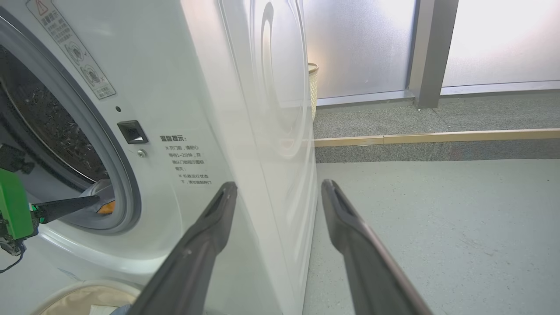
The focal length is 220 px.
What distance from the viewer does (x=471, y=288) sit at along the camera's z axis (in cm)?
47.0

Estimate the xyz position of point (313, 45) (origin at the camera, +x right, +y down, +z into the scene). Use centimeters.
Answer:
(17.2, -53.9, 103.6)

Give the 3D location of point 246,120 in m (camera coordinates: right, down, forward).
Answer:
(-0.029, -0.034, 0.202)

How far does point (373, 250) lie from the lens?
0.067m

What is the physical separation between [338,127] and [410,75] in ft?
1.528

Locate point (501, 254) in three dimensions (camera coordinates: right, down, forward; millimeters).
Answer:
(577, 252, 519)

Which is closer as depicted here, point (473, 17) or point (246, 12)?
point (246, 12)

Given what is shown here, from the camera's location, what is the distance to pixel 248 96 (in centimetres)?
20.4

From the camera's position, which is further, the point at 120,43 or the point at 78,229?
the point at 78,229

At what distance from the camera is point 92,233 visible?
1.189 feet

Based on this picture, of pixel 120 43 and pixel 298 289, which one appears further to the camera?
pixel 298 289

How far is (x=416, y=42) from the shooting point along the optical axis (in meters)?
0.933

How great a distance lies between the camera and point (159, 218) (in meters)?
0.281

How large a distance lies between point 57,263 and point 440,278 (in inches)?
35.37

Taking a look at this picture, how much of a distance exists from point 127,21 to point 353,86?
1144 millimetres

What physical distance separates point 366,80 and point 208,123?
1125mm

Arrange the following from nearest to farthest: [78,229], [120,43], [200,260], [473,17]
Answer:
[200,260]
[120,43]
[78,229]
[473,17]

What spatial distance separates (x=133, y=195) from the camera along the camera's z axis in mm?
263

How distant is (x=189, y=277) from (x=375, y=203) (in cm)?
77.9

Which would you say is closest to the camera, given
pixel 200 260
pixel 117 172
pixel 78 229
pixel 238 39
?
pixel 200 260

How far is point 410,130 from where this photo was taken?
0.864m

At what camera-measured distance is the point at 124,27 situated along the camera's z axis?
13.2cm

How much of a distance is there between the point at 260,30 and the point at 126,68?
140 millimetres
